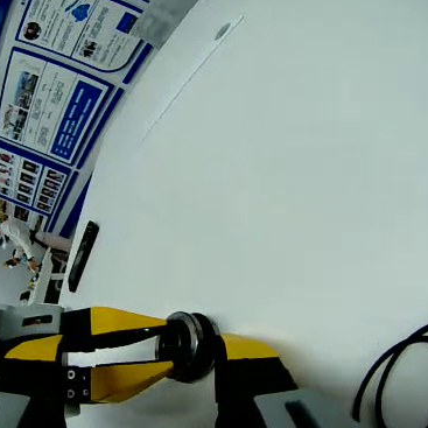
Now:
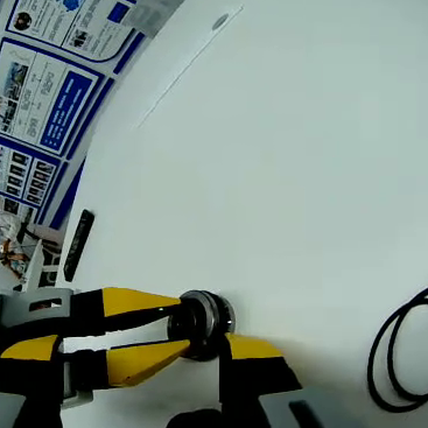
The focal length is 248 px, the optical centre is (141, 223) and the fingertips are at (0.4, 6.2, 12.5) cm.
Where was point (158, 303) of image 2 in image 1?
[144, 324]
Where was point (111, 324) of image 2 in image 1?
[99, 342]
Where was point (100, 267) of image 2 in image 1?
[102, 280]
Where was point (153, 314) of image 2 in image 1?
[139, 334]
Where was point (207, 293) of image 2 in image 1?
[193, 315]
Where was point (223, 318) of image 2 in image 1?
[208, 338]
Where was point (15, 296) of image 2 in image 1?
[10, 311]
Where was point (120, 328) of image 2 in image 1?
[109, 346]
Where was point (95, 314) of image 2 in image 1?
[82, 332]
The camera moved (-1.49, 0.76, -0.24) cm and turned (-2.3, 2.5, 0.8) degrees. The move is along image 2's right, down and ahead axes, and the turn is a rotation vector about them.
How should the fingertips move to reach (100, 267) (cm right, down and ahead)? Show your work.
In image 1: (102, 280)
Lens distortion: small
Without the rotation = (102, 280) rotated by (2.3, -2.5, -0.8) degrees = (92, 271)
Parallax in x = 92 − 100 = -8 px, too small to triangulate
Depth by eye ≈ 36.5 cm
Right of the camera ≈ -6.1 cm
Down from the camera ≈ 6.7 cm
Offset = (right, down, depth) − fingertips = (-6.1, 6.7, 36.5) − (0.4, 6.2, 12.5) = (-6.5, 0.5, 24.0) cm
Between the fingers? no
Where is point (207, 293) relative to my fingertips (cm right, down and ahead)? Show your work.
In image 1: (193, 315)
Lens distortion: small
Without the rotation = (193, 315) rotated by (2.3, -2.5, -0.8) degrees = (182, 302)
Parallax in x = 182 − 207 = -25 px
Pixels from centre = 182 − 141 = 41 px
Depth = (focal length × move right − pixels from centre × move ahead) ÷ parallax = (248 × (-1.49) − 41 × (-0.24)) ÷ (-25) = (-369.52 − (-9.84)) ÷ (-25) = -359.68 ÷ (-25) = 14.4 cm
Right of the camera ≈ 4.0 cm
Down from the camera ≈ 4.3 cm
Offset = (right, down, depth) − fingertips = (4.0, 4.3, 14.4) − (0.4, 6.2, 12.5) = (3.6, -1.9, 1.9) cm
Between the fingers? no
